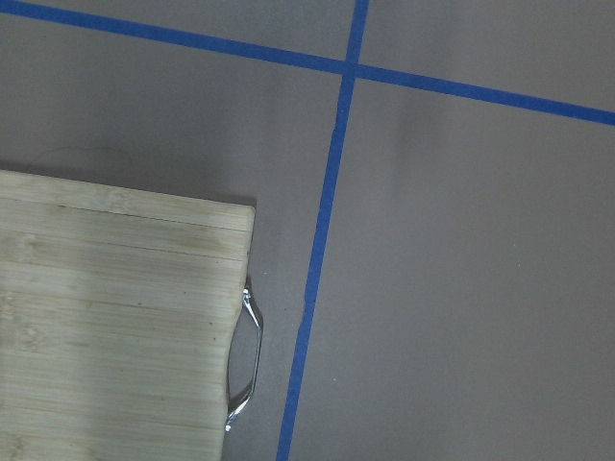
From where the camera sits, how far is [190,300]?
337 mm

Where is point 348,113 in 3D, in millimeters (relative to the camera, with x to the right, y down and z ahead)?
(31, -91, 349)

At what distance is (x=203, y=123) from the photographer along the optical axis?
34.2cm

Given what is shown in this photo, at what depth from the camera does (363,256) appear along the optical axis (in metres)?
0.360

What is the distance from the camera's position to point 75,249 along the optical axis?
1.075 ft

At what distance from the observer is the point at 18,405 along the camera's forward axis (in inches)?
13.15

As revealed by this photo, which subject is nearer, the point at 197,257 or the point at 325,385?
the point at 197,257

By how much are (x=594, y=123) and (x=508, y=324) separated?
0.180 metres

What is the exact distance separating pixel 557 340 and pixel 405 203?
0.584 ft

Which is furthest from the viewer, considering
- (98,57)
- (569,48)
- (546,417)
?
(546,417)

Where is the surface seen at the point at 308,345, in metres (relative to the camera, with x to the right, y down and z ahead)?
(0.000, 0.095, 0.364)

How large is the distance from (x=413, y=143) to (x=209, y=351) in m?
0.228

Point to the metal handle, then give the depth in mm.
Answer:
[246,359], 360 mm

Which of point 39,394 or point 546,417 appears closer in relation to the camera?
point 39,394

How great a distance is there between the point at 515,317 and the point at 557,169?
0.418ft

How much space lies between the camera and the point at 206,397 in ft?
1.132

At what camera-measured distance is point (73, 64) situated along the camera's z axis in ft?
1.088

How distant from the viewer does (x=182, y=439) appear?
0.347 meters
